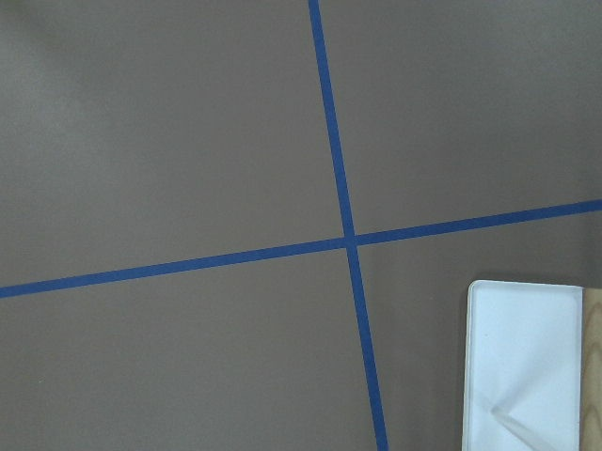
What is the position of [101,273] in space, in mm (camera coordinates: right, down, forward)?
(-191, 44, 417)

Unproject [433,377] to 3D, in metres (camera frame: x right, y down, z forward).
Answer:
(0.121, 0.137, 0.400)

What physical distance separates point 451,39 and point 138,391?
0.449 meters

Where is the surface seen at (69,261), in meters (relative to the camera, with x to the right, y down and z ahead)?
(-0.223, 0.032, 0.419)

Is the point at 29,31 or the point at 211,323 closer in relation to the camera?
the point at 211,323

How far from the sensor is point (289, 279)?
0.412 meters

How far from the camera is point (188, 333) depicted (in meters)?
0.411

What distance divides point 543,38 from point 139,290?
1.504 ft

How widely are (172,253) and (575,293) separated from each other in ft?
1.230

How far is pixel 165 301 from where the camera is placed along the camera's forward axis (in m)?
0.414

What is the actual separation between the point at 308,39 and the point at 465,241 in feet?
0.810

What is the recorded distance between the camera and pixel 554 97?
1.372ft

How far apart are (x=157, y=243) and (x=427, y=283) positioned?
0.845 feet

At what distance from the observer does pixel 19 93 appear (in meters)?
0.435

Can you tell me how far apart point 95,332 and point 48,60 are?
274 millimetres

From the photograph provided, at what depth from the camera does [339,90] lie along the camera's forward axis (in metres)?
0.425

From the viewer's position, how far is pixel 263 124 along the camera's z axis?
1.392 feet

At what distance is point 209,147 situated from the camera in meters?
0.424

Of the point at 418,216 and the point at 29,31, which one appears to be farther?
the point at 29,31

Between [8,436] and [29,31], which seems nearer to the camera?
[8,436]

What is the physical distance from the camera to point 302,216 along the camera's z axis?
1.365 ft
